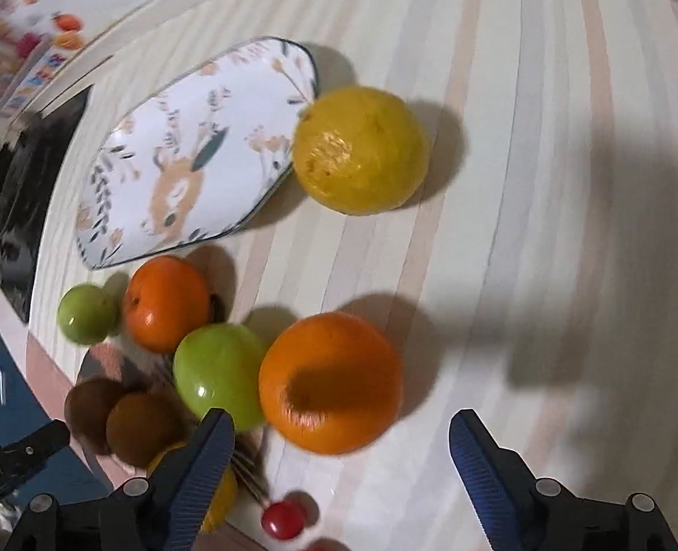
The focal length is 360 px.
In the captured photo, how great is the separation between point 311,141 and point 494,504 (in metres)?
0.141

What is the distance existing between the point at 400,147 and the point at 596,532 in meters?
0.140

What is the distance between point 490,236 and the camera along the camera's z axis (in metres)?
0.161

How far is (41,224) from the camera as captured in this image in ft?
1.379

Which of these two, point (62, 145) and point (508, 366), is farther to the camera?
point (62, 145)

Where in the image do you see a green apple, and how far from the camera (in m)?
(218, 376), 0.162 m

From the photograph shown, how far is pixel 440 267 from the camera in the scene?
0.169 meters

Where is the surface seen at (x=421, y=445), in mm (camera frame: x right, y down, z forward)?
(40, 81, 158)

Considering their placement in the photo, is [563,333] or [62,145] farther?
[62,145]

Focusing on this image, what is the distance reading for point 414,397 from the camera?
16.4cm

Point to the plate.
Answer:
(192, 158)

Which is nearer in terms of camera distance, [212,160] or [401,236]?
[401,236]

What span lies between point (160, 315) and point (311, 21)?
9.71 inches

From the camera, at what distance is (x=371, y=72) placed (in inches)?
8.07

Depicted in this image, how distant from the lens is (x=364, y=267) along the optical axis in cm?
18.6

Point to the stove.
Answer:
[17, 169]

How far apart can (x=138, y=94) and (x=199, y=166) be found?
21.2 cm

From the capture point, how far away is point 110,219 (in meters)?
0.293

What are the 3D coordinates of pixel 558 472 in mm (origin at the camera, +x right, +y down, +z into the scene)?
(104, 89, 126)

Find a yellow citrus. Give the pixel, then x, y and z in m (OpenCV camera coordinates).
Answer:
[361,150], at (0.009, -0.049, 0.136)

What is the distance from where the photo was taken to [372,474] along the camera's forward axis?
0.164 metres
